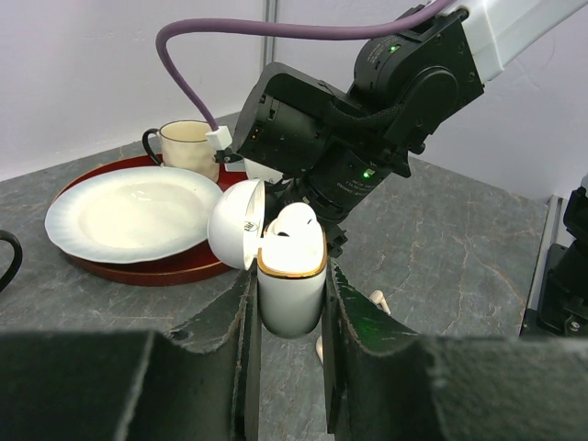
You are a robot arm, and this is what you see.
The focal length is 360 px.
Distance from camera to the point at (x=491, y=100) minus distance to the point at (x=372, y=256): what is it? (Unit: metres) Reply in plain English.
The point at (x=491, y=100) sits deeper in the scene than the point at (x=372, y=256), by 0.199 metres.
What is the range offset of the point at (x=288, y=351) behind the point at (x=304, y=245)? (Unit: metres) Reply in plain English.
Subtracting the depth of the point at (x=304, y=245) from that of the point at (x=288, y=351) gives 0.236 metres.
Need to know if the point at (x=310, y=237) is further from the camera than the point at (x=51, y=266). Answer yes or no.
no
Tell me how far into the scene the point at (x=62, y=284) sits, measured from the camera. (Unit: metres) Reply in plain English.
The camera is separated from the point at (x=62, y=284) by 0.391 metres.
Distance of the point at (x=51, y=266) relative to the point at (x=62, y=284)? (Unit: metres) Reply in plain English.
The vector from the point at (x=62, y=284) to the point at (x=51, y=266) has a length of 0.036 metres.
